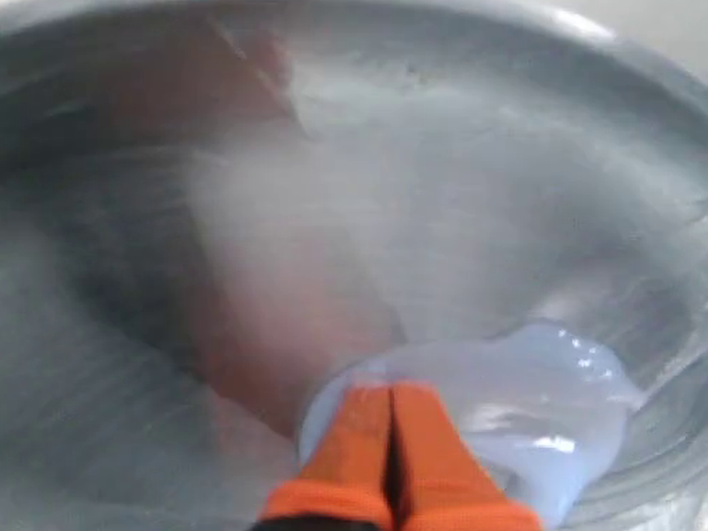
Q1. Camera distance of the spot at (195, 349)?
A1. 11.4 cm.

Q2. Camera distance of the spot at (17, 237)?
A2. 10.0 cm.

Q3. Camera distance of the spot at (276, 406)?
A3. 12.1 cm.

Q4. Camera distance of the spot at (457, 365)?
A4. 12.9 cm.

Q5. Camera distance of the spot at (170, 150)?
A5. 10.4 cm.

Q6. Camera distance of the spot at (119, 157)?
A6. 10.2 cm.

